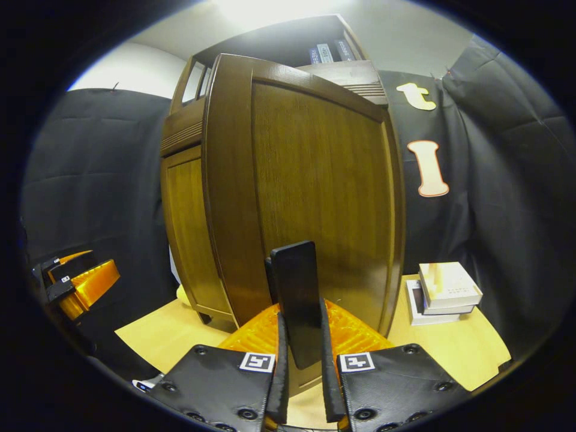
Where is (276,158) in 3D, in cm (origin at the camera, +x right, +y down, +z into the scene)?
(-1.0, -5.4, 15.3)

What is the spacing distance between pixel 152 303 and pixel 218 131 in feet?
4.470

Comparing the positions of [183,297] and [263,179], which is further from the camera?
[183,297]

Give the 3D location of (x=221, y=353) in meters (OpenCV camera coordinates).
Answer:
(-0.033, 0.071, 0.064)

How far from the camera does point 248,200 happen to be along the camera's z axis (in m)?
0.142

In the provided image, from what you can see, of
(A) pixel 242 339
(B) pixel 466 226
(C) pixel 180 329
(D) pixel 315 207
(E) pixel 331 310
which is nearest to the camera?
(A) pixel 242 339

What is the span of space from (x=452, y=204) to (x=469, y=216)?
0.402 feet

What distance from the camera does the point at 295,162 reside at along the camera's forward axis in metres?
0.162

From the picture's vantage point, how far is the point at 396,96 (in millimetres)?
693

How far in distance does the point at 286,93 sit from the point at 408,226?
0.826 metres

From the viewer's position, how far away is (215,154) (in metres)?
0.121

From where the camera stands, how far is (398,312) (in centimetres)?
45.1

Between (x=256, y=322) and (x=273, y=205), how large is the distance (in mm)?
99

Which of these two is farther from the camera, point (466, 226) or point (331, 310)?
point (466, 226)

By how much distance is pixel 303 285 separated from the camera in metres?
0.121

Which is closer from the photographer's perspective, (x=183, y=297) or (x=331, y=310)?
(x=331, y=310)

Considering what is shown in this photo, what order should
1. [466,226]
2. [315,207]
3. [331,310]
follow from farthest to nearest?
1. [466,226]
2. [315,207]
3. [331,310]

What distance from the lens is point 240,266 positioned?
0.137 metres

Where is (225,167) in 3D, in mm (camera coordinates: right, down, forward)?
(-45, -39, 128)

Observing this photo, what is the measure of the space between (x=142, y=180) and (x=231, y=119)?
110.7cm

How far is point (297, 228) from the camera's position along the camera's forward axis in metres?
0.163

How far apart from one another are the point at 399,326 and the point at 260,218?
1.767 feet

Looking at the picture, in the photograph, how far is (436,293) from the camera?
14.92 inches
